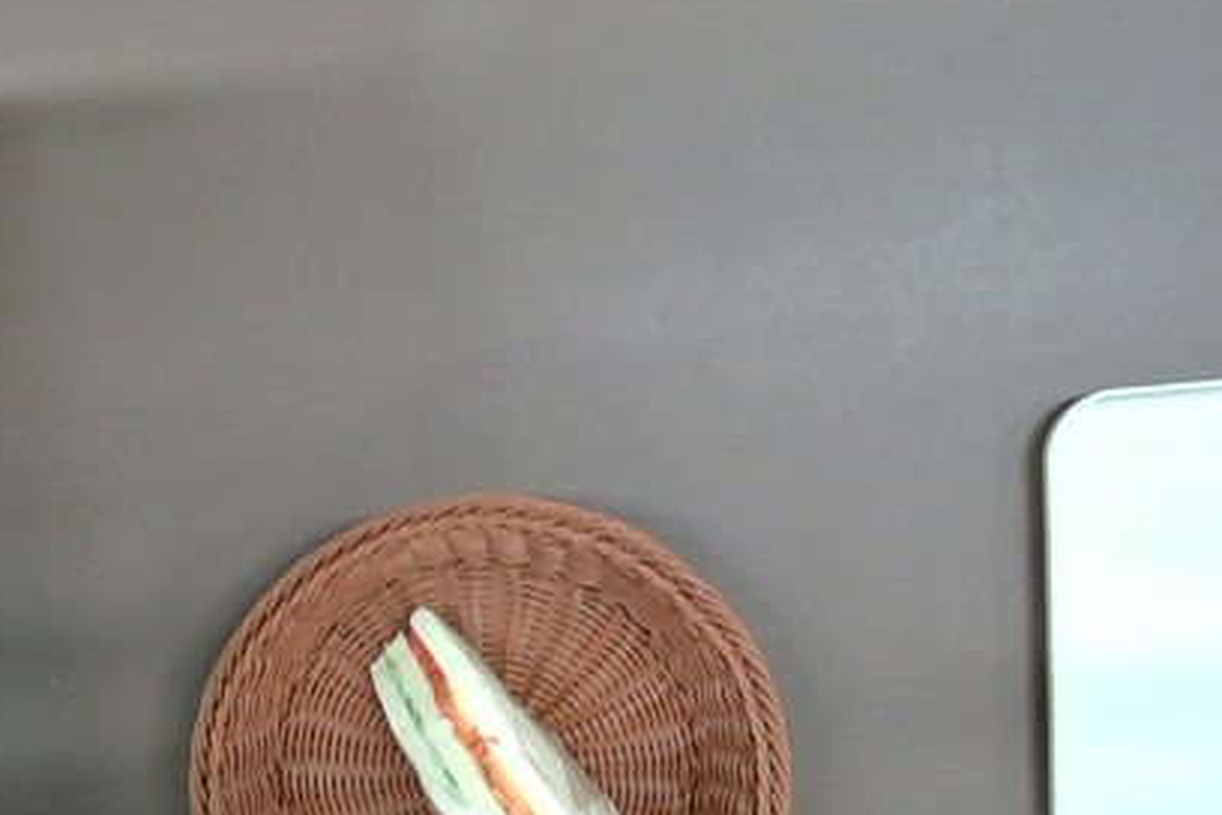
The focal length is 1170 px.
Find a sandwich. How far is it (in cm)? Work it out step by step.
Location: (525, 810)
Edges: (431, 800), (528, 715)
Size in the image = √((528 - 431)² + (800 - 715)²) = 129 px
Actual size ≈ 5.9 cm
Distance from the camera = focal length × actual size / size in the image = 1170 × 5.9 / 129 = 53.5 cm
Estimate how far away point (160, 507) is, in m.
0.61
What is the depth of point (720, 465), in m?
0.60
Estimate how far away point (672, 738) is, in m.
0.60
